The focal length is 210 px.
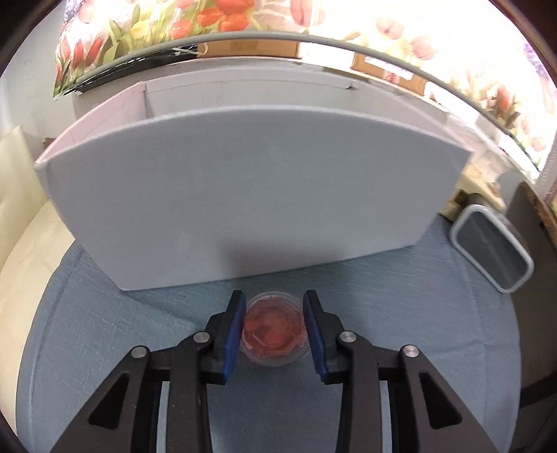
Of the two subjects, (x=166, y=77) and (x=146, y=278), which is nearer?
(x=146, y=278)

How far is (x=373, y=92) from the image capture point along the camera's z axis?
0.197m

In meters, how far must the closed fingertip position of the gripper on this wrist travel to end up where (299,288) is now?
0.030

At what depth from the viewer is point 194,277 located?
0.142 meters

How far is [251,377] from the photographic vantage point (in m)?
0.112

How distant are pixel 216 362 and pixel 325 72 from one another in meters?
0.425

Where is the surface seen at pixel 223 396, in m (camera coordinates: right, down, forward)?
(-0.031, 0.094, 0.102)

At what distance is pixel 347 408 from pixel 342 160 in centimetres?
10.0

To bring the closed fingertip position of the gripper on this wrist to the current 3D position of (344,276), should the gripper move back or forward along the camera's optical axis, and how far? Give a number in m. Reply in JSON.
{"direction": "forward", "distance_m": 0.034}

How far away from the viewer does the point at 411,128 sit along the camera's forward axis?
0.085 metres

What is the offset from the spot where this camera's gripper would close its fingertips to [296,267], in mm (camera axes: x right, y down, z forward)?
(16, -14, 33)

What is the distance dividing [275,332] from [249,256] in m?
0.052

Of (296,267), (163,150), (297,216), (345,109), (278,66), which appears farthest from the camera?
(278,66)

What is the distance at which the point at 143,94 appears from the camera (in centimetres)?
17.9

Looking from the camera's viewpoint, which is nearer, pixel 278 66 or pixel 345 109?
pixel 345 109

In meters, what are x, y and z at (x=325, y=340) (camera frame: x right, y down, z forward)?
(0.020, 0.039, 0.075)

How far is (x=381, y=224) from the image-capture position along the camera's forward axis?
0.480ft

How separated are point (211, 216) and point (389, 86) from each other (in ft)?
1.315

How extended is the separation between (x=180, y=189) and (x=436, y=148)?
148 mm

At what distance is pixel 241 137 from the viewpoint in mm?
75

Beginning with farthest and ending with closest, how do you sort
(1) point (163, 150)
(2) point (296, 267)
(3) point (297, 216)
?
1. (2) point (296, 267)
2. (3) point (297, 216)
3. (1) point (163, 150)

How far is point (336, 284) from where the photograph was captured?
16.0 centimetres

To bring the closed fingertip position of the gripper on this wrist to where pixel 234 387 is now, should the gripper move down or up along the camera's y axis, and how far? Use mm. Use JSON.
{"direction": "down", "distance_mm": 54}

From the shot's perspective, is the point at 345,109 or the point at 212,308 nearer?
the point at 212,308

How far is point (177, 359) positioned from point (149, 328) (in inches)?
3.30

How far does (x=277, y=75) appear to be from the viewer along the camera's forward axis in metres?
0.206

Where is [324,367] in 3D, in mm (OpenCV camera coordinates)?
(18, 45, 66)
